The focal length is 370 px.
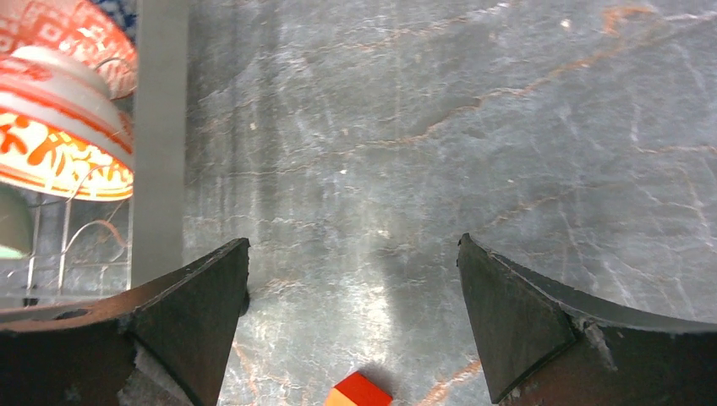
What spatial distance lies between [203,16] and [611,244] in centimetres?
31.0

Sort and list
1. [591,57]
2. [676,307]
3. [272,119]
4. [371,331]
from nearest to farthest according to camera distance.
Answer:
[676,307] < [591,57] < [371,331] < [272,119]

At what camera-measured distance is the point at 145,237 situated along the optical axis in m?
0.180

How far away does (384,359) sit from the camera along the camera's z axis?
195 mm

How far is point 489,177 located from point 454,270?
5.0cm

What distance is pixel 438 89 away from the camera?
0.196 meters

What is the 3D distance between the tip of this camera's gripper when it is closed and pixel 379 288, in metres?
0.060

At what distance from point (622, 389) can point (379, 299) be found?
0.144 metres

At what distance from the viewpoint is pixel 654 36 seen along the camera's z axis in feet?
0.514

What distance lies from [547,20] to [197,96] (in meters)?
0.237

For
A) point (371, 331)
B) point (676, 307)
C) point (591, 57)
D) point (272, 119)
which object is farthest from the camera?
point (272, 119)

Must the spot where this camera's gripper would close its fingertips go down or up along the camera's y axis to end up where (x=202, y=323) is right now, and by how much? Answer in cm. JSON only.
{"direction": "down", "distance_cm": 1.7}

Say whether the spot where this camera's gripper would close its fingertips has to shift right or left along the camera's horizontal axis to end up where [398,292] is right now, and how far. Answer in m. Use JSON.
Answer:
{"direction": "right", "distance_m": 0.024}

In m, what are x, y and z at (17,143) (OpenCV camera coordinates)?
(-0.220, -0.039, 0.234)

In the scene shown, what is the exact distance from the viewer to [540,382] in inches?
3.26

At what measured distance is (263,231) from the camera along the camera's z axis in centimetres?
23.8

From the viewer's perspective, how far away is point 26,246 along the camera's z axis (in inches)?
10.55

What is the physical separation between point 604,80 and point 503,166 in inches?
2.22

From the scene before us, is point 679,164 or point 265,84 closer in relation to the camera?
point 679,164

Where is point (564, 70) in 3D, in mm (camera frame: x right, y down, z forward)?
(98, -63, 171)

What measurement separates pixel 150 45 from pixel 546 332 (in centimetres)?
22.2

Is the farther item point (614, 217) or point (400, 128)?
point (400, 128)

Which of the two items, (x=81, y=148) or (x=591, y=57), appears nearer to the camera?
(x=591, y=57)

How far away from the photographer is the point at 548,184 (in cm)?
16.9

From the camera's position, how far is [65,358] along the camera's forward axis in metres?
0.055

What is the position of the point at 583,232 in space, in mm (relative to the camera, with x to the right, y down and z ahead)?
(101, 12, 161)

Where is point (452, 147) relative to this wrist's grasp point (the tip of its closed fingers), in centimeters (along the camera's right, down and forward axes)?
(5.2, -4.6, 4.0)
